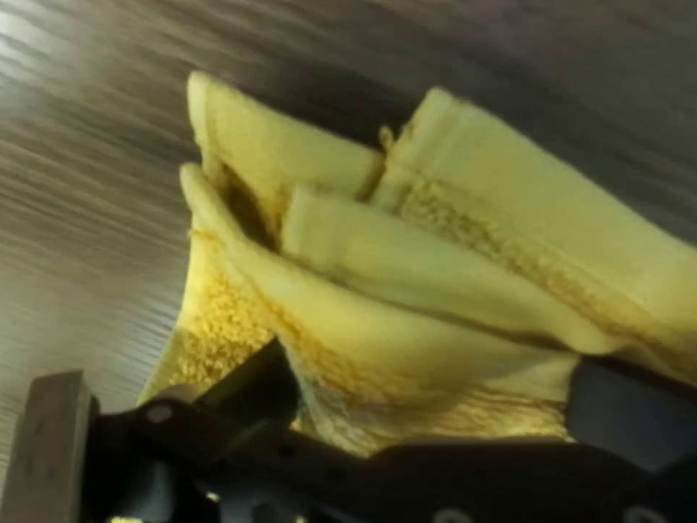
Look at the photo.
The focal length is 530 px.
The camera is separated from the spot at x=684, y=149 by 10 cm.
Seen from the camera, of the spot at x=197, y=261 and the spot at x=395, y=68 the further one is the spot at x=197, y=261.
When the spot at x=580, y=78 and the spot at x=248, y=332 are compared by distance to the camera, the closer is the spot at x=580, y=78.
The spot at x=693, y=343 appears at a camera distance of 12 cm.
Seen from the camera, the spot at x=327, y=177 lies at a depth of 12 cm.
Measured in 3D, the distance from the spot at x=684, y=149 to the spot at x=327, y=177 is 7 cm.
